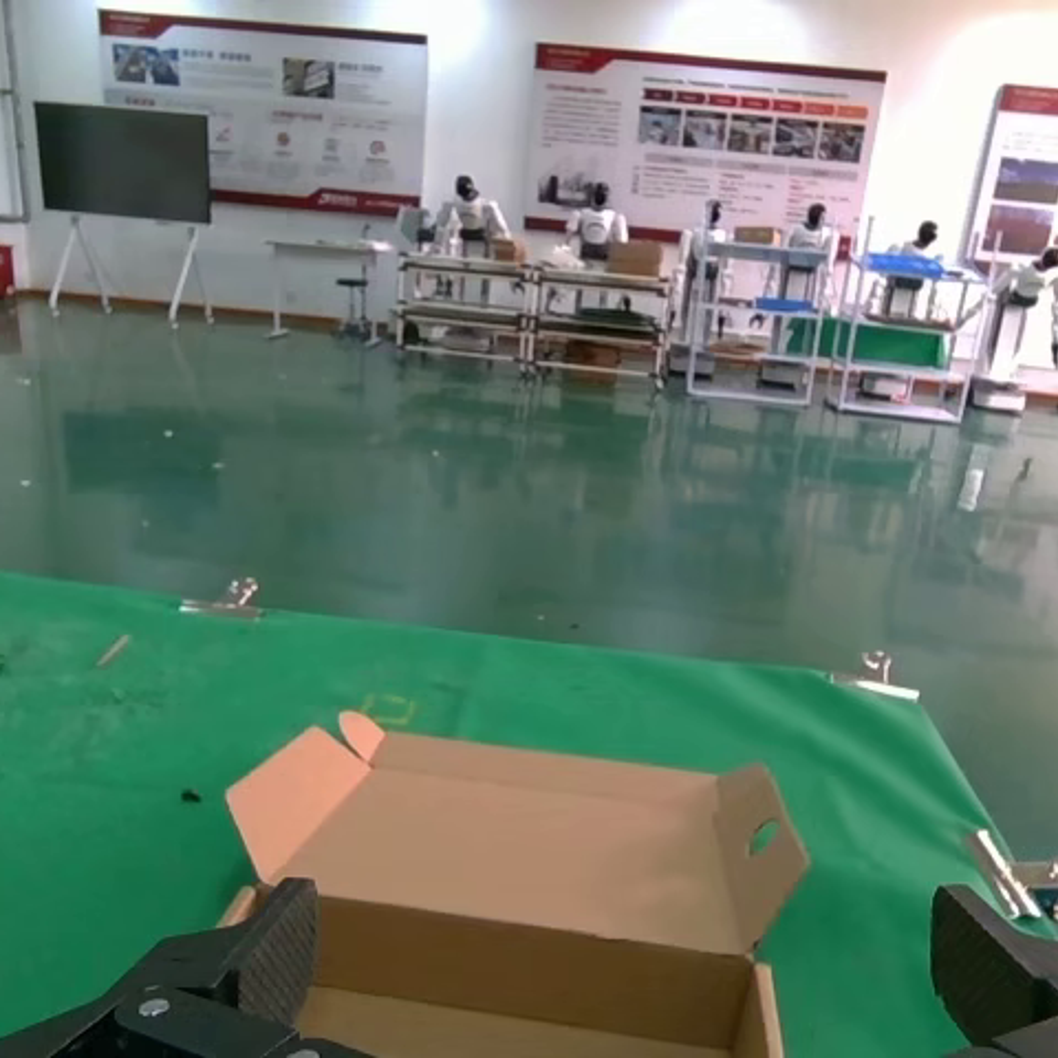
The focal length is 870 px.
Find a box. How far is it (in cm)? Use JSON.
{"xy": [523, 871], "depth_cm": 48.7}
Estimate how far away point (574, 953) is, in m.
0.390
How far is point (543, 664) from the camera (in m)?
0.750
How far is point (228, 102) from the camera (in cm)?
575.1
